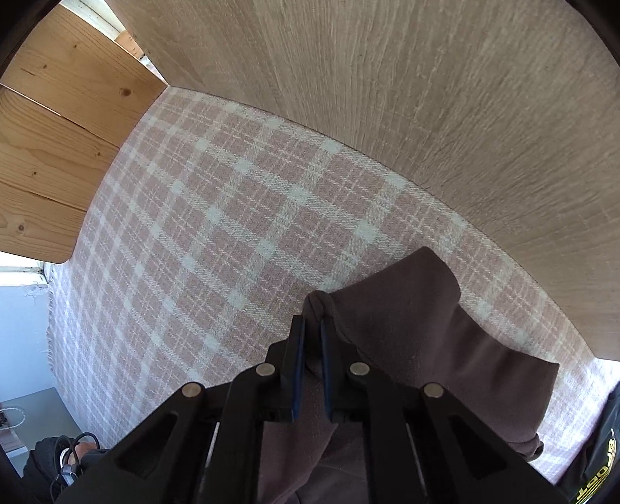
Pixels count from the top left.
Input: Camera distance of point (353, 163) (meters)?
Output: 0.140
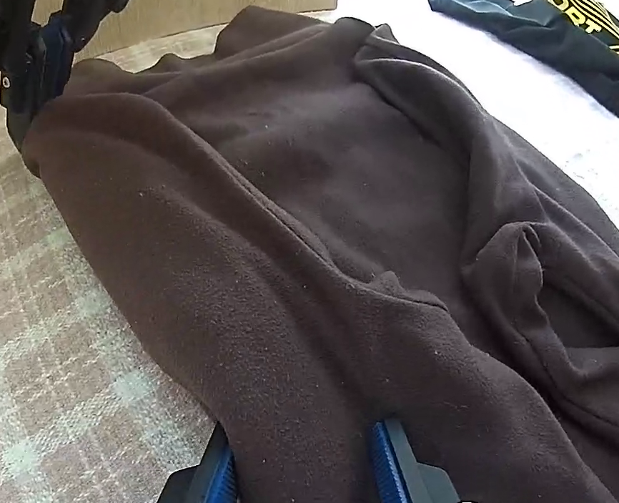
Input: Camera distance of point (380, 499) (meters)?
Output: 0.086
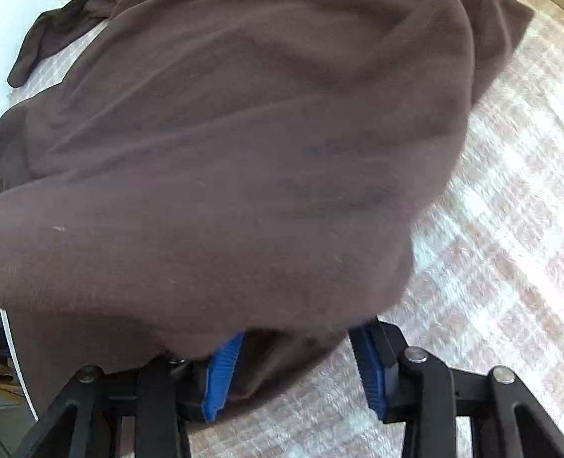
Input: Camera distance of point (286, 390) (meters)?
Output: 0.121
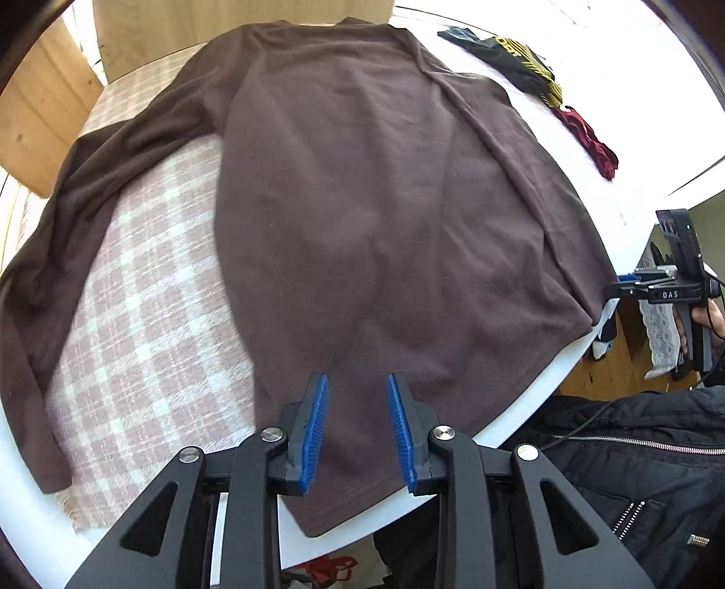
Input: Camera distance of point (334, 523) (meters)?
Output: 0.125
